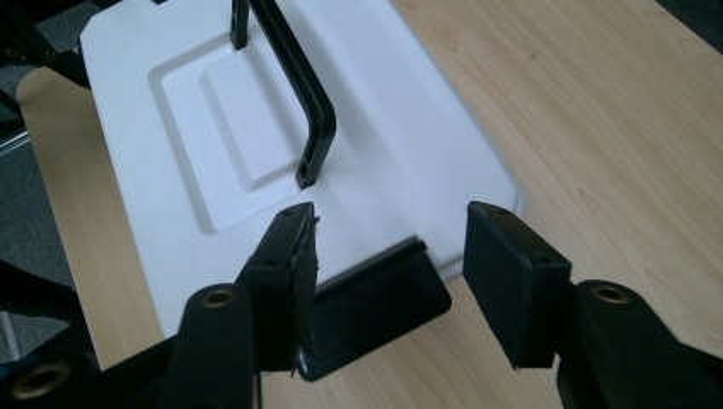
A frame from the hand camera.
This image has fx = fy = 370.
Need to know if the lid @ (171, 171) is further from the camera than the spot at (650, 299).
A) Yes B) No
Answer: B) No
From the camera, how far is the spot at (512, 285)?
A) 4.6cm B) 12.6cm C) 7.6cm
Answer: C) 7.6cm
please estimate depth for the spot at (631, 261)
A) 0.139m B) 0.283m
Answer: B) 0.283m
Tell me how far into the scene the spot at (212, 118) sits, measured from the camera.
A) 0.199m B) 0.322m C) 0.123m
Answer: A) 0.199m
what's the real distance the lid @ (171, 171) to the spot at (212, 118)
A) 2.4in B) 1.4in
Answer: B) 1.4in
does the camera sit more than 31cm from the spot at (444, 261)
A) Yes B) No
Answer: B) No
